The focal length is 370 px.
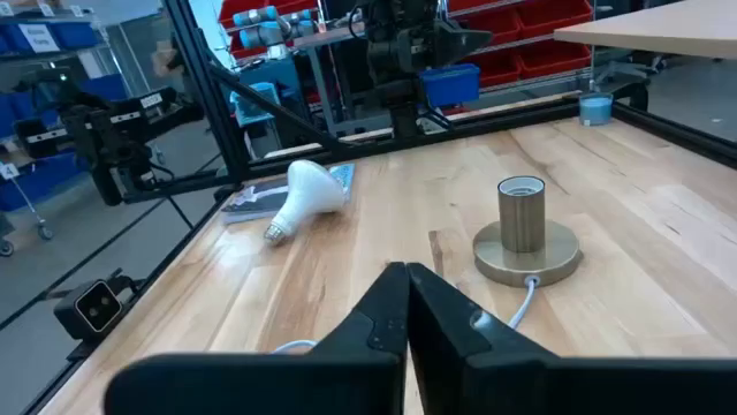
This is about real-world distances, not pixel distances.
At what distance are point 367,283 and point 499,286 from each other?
125 millimetres

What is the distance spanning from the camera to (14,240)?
270.0 cm

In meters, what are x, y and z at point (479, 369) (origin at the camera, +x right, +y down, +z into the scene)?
(0.015, 0.023, 0.053)

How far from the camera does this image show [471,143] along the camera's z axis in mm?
648

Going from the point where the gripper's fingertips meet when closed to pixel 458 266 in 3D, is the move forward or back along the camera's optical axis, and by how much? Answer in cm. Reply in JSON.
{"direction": "forward", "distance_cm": 25.8}

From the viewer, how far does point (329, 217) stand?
520mm

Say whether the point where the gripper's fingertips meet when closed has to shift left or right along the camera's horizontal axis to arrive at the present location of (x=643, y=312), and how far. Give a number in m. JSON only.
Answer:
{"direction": "right", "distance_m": 0.190}

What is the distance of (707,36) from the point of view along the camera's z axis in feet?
1.651

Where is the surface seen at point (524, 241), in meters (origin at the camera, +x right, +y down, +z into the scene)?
(0.134, 0.027, 0.327)

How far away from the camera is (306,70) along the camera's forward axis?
7.772 ft

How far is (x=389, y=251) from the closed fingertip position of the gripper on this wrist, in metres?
0.308

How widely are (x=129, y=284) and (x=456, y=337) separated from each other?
492mm

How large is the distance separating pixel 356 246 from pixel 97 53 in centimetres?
375.1

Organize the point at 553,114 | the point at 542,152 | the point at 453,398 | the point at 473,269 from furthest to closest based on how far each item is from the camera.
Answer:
1. the point at 553,114
2. the point at 542,152
3. the point at 473,269
4. the point at 453,398

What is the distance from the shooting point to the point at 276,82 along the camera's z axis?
7.495 ft

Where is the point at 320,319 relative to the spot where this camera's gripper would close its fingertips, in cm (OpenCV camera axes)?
(-5.7, 8.2, 23.3)

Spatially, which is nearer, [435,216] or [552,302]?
[552,302]

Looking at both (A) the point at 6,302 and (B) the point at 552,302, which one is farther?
(A) the point at 6,302

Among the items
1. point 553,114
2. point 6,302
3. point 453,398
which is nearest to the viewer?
point 453,398

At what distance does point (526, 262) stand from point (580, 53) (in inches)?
113.40

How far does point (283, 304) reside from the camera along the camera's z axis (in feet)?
1.224

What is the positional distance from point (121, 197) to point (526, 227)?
0.742m

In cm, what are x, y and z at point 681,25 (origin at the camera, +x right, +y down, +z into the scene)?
(50.2, -29.8, 60.2)

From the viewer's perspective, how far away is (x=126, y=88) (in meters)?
3.341

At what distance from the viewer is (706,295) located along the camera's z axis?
10.83 inches

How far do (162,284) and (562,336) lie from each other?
0.438 m

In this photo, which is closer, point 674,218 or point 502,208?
point 502,208
